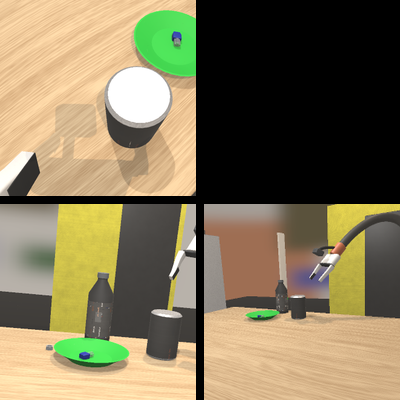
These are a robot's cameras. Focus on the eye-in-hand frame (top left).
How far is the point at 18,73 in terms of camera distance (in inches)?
14.42

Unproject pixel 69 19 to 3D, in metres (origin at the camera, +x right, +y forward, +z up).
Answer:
(-0.066, 0.420, 0.169)

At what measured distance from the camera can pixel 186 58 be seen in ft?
1.152

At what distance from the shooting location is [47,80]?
35.4 cm

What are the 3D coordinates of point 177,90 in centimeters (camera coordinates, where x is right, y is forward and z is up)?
(13.5, 32.9, 1.3)

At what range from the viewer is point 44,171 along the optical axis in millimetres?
287

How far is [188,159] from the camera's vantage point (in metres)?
0.277

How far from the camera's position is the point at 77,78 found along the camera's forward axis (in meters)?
0.352

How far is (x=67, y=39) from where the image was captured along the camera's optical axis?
394mm

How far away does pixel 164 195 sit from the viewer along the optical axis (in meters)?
0.258

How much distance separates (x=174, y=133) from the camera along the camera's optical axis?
296 mm
